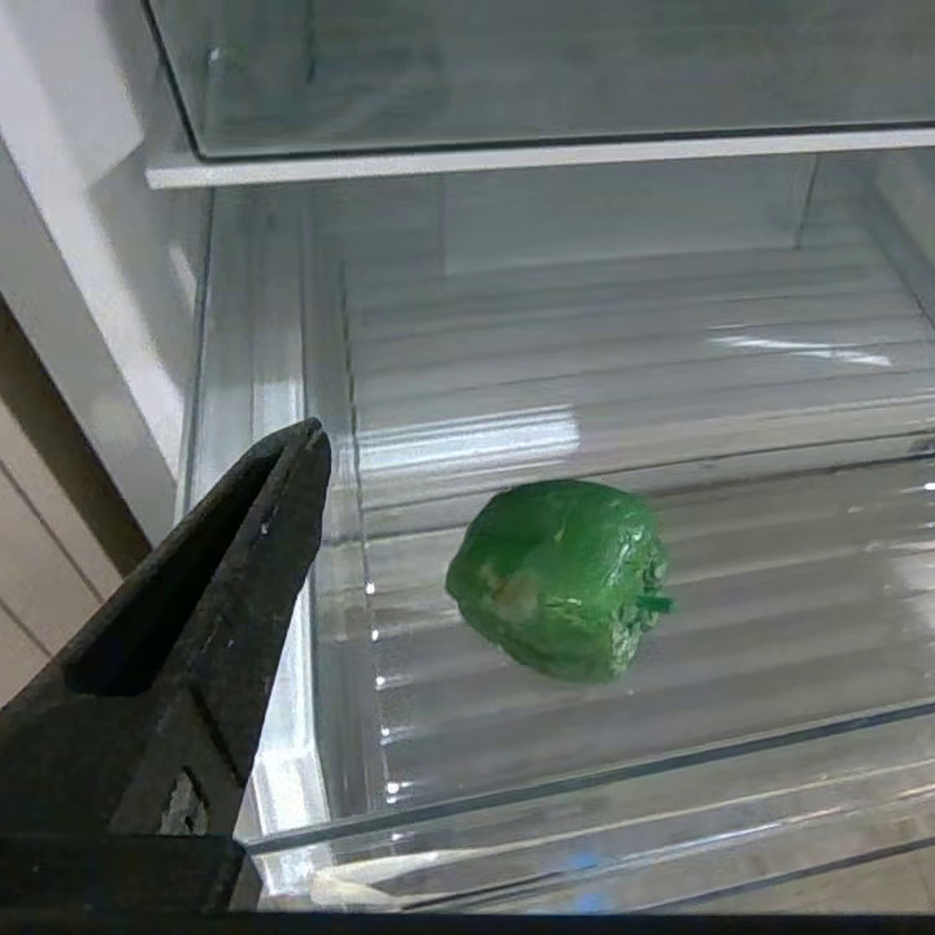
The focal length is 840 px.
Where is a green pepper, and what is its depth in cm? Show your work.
Pixel: (562, 578)
Edges: (506, 653), (626, 492)
Size in pixels = √((626 − 506)² + (653 − 492)²) = 201 px
Physical size ≈ 7.3 cm
Depth = focal length × physical size ÷ size in pixels = 840 × 7.3 ÷ 201 = 30.5 cm
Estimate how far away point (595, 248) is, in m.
0.482
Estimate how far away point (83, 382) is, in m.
0.324
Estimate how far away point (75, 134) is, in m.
0.265
